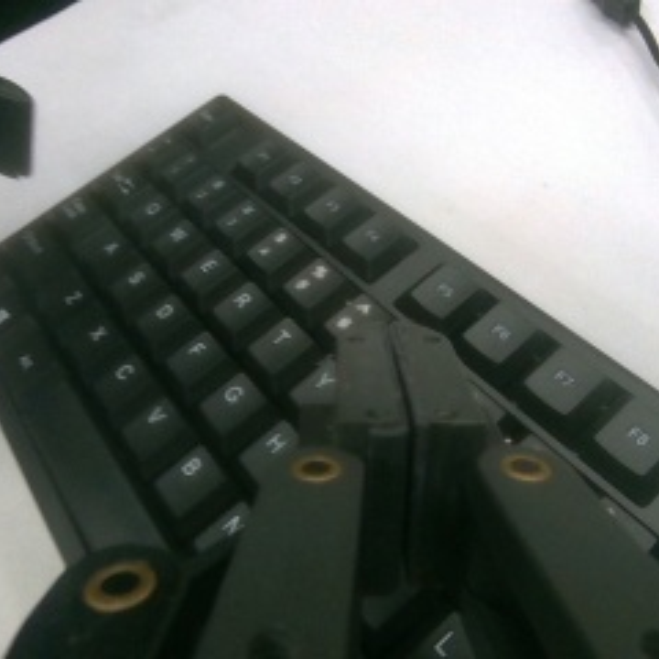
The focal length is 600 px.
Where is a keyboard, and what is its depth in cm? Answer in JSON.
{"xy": [155, 311], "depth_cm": 17.4}
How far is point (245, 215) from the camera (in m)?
0.189
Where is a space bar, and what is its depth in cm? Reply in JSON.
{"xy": [111, 520], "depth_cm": 14.2}
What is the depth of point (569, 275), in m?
0.179
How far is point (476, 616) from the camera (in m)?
0.071
